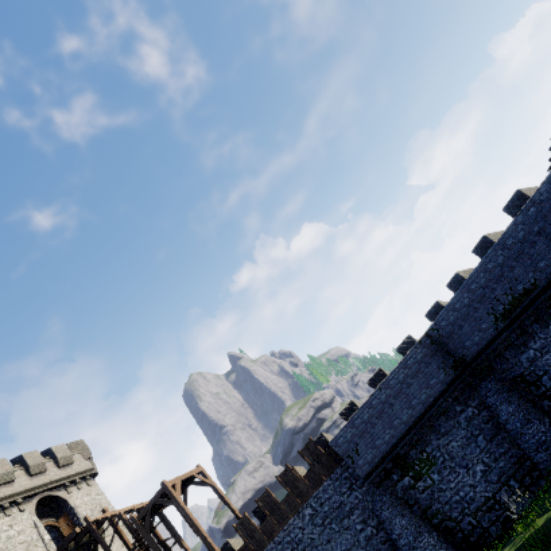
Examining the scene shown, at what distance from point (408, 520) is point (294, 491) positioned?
6464mm

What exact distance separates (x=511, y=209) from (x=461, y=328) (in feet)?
21.0

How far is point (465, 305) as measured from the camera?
65.8 feet

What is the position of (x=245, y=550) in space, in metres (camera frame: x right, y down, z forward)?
(-1.61, 15.94, 24.81)

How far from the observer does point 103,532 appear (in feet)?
97.1

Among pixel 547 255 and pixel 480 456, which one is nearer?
pixel 547 255

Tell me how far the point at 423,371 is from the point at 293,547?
1240cm

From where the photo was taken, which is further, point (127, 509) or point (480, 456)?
point (127, 509)

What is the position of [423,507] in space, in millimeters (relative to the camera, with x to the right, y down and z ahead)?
(7792, 12068, 21726)

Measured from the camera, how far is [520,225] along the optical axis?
54.5 feet

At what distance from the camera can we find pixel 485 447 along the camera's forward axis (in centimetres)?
2108

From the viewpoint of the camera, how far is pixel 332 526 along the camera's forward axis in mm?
23290

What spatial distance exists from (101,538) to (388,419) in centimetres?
2154

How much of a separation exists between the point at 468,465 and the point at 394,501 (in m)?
4.28

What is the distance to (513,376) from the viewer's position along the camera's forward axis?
20285 mm

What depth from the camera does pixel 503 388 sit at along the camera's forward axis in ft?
67.2

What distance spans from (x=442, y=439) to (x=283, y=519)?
1010 centimetres

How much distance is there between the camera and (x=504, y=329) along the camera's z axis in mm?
19113

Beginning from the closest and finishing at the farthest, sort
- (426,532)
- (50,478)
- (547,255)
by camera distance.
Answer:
(547,255) → (426,532) → (50,478)

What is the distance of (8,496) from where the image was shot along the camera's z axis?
30.3 meters

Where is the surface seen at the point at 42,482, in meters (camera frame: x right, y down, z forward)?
(-17.07, 15.38, 32.76)

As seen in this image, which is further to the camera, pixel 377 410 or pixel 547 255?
pixel 377 410

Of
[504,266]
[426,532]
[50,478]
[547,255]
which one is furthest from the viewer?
[50,478]
